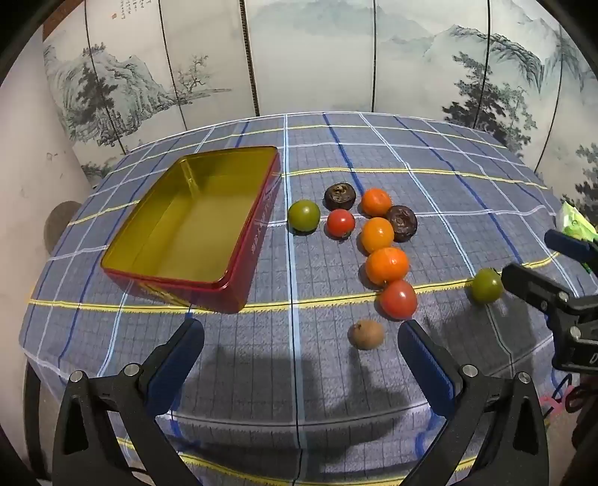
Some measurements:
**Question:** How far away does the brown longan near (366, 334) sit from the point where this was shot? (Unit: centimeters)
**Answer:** 16.1 cm

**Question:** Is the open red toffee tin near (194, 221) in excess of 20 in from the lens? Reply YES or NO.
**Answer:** NO

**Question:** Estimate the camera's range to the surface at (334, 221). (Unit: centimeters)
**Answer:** 23.7 cm

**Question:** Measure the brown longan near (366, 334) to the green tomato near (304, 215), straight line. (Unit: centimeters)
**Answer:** 13.5 cm

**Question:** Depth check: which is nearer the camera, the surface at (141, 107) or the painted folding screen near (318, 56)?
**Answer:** the painted folding screen near (318, 56)

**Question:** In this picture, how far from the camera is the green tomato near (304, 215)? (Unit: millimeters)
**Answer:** 239 mm

